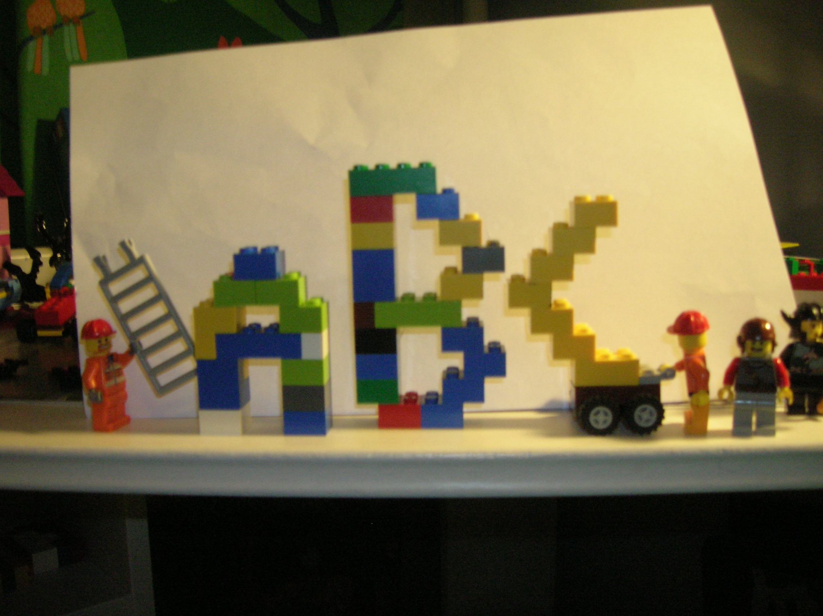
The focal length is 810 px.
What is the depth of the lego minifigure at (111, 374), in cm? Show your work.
Edges: (104, 320), (106, 431)
True span ≈ 4.4 cm
Span in pixels = √((106 − 104)² + (431 − 320)²) = 111 px
Depth = focal length × true span ÷ span in pixels = 810 × 4.4 ÷ 111 = 32.1 cm
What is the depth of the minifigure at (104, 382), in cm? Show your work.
Edges: (104, 319), (107, 432)
True span ≈ 4.4 cm
Span in pixels = √((107 − 104)² + (432 − 319)²) = 113 px
Depth = focal length × true span ÷ span in pixels = 810 × 4.4 ÷ 113 = 31.5 cm
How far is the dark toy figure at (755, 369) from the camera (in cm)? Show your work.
Edges: (773, 326), (734, 435)
True span ≈ 4.1 cm
Span in pixels = √((773 − 734)² + (435 − 326)²) = 116 px
Depth = focal length × true span ÷ span in pixels = 810 × 4.1 ÷ 116 = 28.6 cm
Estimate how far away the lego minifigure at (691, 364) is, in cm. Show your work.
Edges: (687, 310), (689, 434)
True span ≈ 4.4 cm
Span in pixels = √((689 − 687)² + (434 − 310)²) = 124 px
Depth = focal length × true span ÷ span in pixels = 810 × 4.4 ÷ 124 = 28.7 cm
